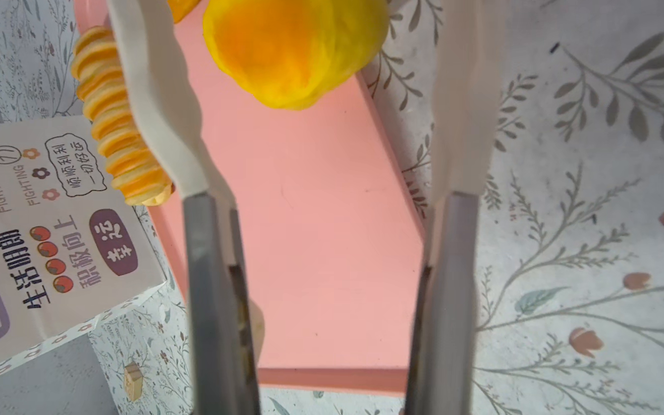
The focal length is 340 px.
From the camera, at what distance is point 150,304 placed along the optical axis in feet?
1.425

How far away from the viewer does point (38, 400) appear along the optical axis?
66.3cm

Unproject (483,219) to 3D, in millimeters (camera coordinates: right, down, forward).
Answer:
(69, 5, 155)

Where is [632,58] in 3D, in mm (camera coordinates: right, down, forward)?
(101, -47, 111)

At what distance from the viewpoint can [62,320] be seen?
12.15 inches

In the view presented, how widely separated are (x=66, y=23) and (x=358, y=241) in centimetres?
42.4

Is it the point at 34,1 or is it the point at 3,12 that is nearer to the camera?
the point at 34,1

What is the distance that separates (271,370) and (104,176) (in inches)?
10.98

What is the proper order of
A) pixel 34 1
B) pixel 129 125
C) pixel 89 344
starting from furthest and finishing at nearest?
1. pixel 89 344
2. pixel 34 1
3. pixel 129 125

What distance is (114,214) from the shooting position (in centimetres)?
37.2

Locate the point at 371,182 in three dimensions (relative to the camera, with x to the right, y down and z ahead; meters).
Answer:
(0.021, -0.013, 0.181)

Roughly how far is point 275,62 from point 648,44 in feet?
0.434

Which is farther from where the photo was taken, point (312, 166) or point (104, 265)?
point (104, 265)

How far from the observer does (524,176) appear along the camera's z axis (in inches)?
5.52

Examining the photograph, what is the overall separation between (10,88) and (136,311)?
1.537ft

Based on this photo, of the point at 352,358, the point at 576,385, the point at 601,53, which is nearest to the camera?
the point at 601,53

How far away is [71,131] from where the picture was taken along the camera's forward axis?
378 millimetres

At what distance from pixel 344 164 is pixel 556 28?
0.109 m

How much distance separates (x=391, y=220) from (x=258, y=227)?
0.370 ft

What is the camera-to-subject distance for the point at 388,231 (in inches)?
7.20

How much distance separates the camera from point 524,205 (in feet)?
0.469

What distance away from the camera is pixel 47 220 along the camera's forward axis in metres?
0.327

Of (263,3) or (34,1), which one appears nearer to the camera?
(263,3)
